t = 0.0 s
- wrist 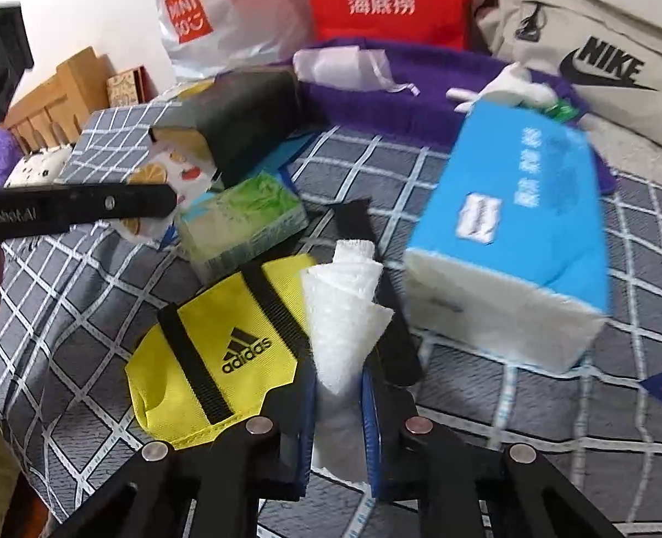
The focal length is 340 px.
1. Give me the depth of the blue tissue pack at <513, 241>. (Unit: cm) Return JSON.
{"result_cm": 11.7}
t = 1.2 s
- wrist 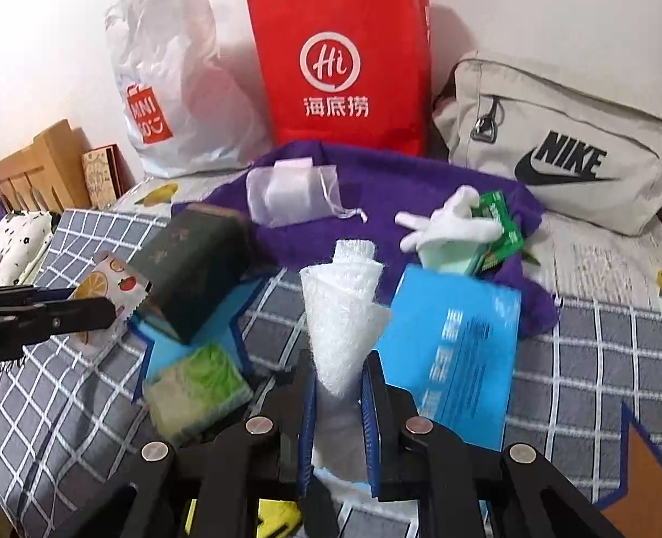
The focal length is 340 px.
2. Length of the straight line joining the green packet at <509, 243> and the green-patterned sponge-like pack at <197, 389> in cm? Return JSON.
{"result_cm": 28.5}
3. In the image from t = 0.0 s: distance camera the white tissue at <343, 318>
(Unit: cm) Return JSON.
{"result_cm": 10.0}
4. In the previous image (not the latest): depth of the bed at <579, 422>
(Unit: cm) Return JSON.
{"result_cm": 11.0}
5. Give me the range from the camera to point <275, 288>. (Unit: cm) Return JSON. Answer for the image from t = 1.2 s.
{"result_cm": 31.1}
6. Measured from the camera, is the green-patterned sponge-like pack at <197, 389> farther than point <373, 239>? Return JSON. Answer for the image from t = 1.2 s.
{"result": false}
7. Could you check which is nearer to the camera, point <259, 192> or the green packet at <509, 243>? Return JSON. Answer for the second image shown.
{"result": "green packet at <509, 243>"}
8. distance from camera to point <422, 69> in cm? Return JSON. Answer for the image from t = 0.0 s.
{"result_cm": 37.7}
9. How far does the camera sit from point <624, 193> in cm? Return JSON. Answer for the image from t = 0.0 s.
{"result_cm": 19.7}
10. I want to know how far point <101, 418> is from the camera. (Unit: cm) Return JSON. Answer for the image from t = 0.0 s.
{"result_cm": 14.5}
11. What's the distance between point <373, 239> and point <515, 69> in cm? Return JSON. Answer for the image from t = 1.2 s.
{"result_cm": 28.4}
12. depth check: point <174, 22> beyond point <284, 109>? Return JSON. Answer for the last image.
{"result": false}
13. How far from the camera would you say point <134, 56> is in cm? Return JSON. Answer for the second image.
{"result_cm": 35.8}
